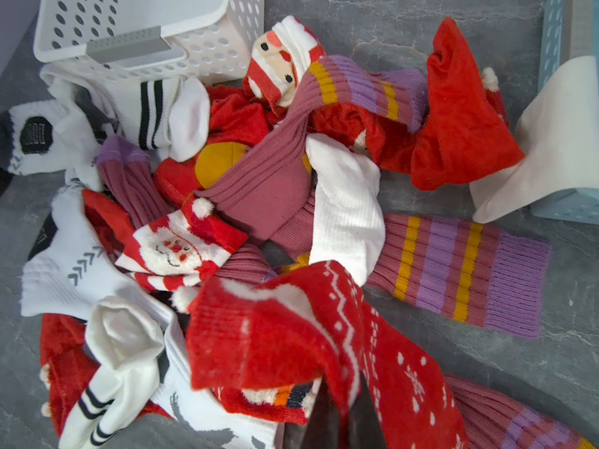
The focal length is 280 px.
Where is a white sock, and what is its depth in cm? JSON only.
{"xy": [349, 234], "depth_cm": 22.6}
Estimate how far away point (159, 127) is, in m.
0.298
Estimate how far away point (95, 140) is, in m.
0.281
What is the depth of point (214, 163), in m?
0.252
